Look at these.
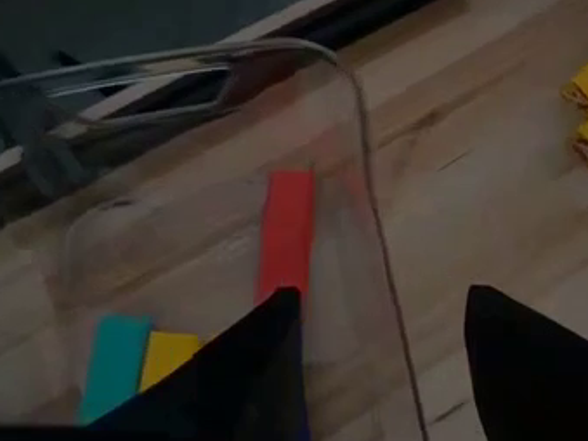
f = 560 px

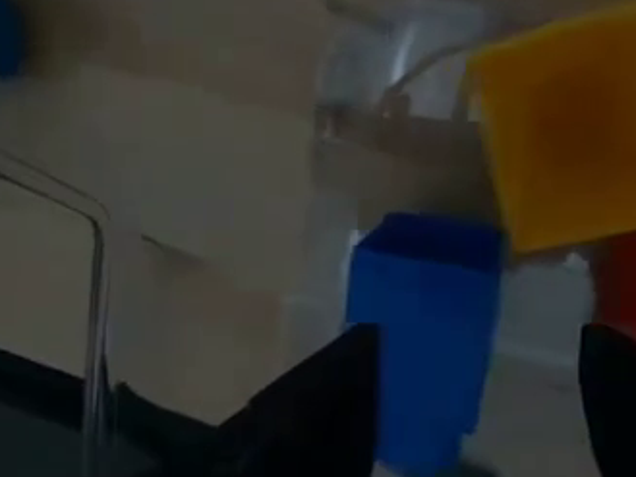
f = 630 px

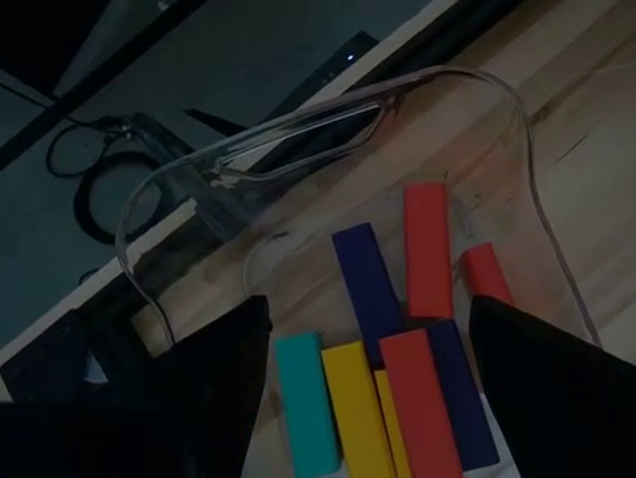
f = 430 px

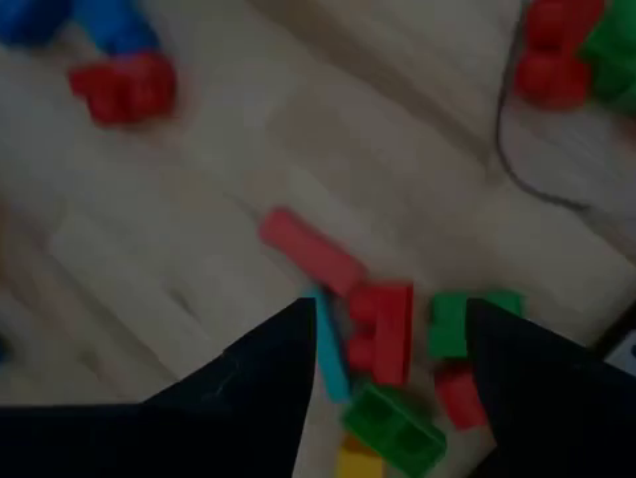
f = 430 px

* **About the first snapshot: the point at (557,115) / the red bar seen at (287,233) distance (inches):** 6.8
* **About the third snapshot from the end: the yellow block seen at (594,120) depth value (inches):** 3.5
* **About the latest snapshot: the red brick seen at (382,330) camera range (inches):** 10.6
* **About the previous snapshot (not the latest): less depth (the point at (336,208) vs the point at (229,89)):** point at (336,208)
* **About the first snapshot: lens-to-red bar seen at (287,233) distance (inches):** 11.2
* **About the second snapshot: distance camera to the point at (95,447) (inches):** 9.1
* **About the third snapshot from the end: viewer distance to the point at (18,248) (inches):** 8.5
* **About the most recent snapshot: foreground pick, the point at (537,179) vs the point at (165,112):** point at (537,179)
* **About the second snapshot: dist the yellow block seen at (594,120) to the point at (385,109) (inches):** 3.0
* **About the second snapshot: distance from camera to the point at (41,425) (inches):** 9.4
